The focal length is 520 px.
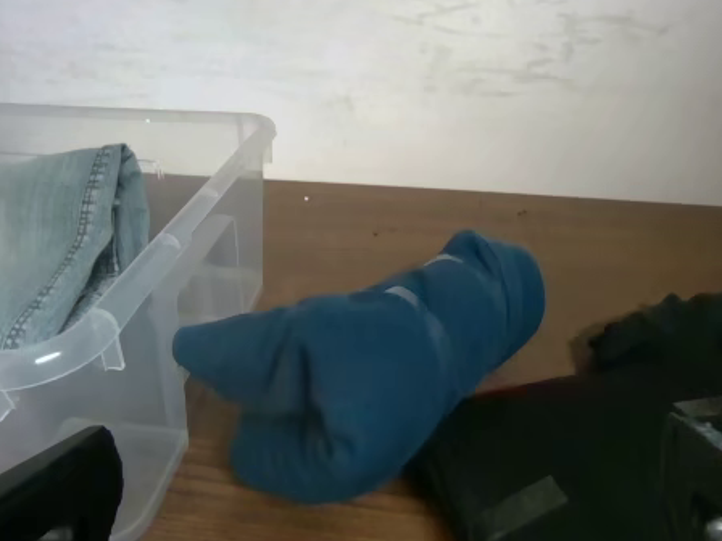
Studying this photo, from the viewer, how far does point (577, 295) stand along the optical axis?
438 mm

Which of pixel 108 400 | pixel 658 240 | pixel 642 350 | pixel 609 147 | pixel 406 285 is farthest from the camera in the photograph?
pixel 609 147

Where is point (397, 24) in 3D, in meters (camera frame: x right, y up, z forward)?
(0.038, 0.254, 0.535)

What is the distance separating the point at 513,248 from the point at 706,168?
408mm

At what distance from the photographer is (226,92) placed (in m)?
0.591

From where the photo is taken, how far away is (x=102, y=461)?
0.091 meters

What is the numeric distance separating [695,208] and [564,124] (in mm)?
184

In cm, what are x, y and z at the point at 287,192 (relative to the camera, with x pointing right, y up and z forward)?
(-8.5, 9.1, 60.8)

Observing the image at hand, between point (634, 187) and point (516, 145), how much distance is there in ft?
0.491

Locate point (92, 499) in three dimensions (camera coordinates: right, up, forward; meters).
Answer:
(-0.044, -0.038, 0.087)

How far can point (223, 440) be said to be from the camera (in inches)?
12.07

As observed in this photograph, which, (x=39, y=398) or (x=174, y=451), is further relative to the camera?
(x=174, y=451)

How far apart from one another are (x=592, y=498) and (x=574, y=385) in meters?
0.085

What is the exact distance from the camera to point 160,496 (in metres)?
0.272

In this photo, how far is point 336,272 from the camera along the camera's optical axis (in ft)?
1.521

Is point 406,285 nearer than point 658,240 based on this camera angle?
Yes

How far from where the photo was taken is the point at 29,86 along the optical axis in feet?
2.002

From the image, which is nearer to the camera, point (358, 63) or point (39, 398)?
point (39, 398)

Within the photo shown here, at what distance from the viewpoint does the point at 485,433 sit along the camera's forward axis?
0.831 feet

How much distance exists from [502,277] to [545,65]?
0.346 m

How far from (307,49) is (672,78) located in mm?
387

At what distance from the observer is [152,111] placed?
0.372 metres

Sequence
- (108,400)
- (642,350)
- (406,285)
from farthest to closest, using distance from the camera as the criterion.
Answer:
1. (642,350)
2. (406,285)
3. (108,400)
